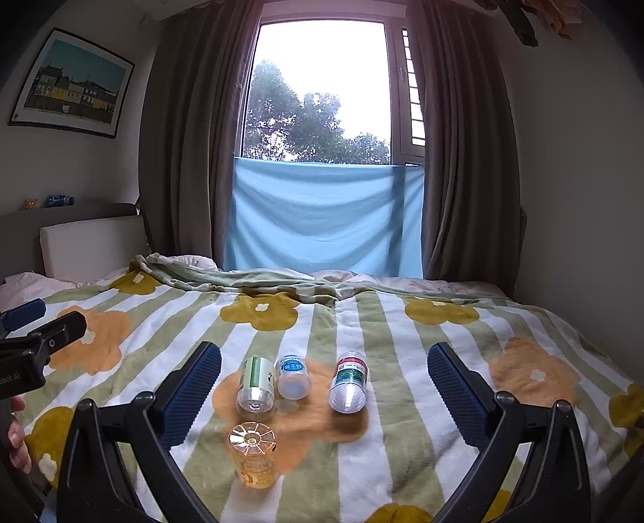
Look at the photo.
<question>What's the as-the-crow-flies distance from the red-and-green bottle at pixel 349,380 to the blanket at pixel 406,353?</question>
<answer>226 mm</answer>
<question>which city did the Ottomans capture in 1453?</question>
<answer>Constantinople</answer>
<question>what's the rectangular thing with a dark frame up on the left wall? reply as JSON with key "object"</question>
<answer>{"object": "framed picture"}</answer>
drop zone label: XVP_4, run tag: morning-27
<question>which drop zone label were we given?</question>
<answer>XVP_4</answer>
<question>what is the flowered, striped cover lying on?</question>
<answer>the bed</answer>
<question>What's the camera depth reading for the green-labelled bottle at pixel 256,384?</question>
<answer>353 mm</answer>
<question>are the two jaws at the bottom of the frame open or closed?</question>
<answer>open</answer>
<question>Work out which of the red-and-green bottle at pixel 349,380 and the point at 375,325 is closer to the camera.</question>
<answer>the red-and-green bottle at pixel 349,380</answer>
